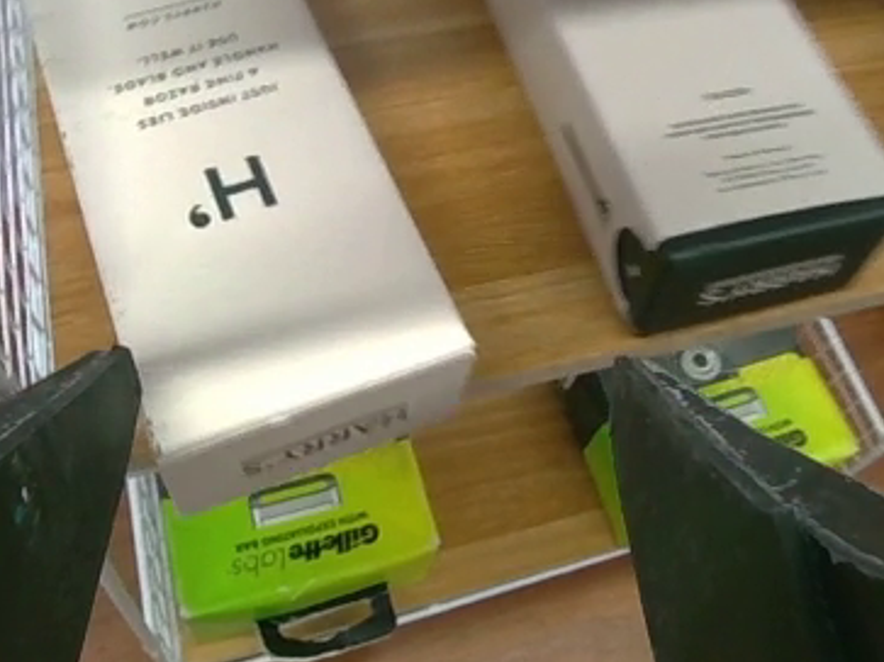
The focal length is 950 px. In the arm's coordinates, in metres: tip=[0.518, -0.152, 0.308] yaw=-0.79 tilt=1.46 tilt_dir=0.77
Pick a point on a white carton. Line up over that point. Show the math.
White carton: pixel (291, 324)
Spot straight below the gripper: (366, 410)
Error right in the picture ≈ -0.013 m
Error up in the picture ≈ 0.013 m
Picture right, in the arm's axes = (cos(yaw), sin(yaw)) = (cos(-0.79), sin(-0.79)) = (0.704, -0.710)
Picture up, in the arm's axes = (-sin(yaw), cos(yaw)) = (0.710, 0.704)
Move = error right · picture right + error up · picture up = -0.013 · (0.704, -0.710) + 0.013 · (0.710, 0.704) = (0.000, 0.018) m
Goal = tip + move = (0.518, -0.152) + (0.000, 0.018) = (0.518, -0.134) m
Distance to move = √(0.000² + 0.018²) = 0.018 m
Lined up to begin with (within 0.02 m)? 0.018 < 0.02, so yes
